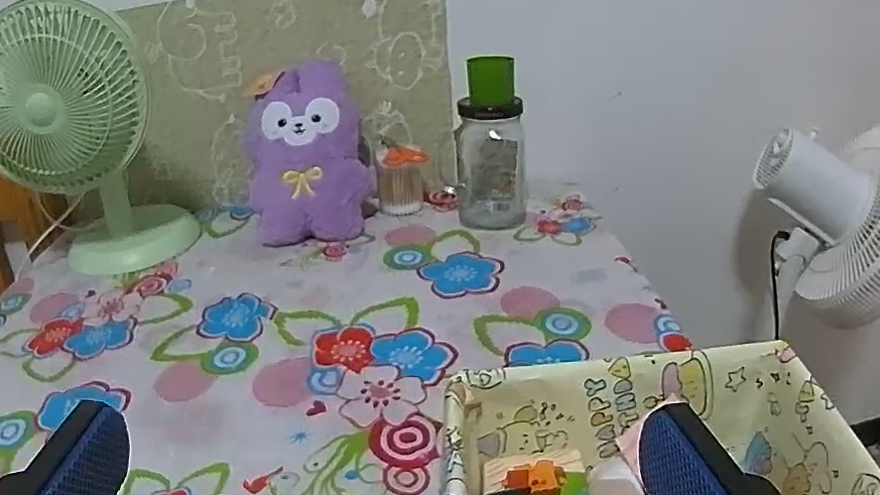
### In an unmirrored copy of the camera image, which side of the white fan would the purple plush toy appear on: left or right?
left

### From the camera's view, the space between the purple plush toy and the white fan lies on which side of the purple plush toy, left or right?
right

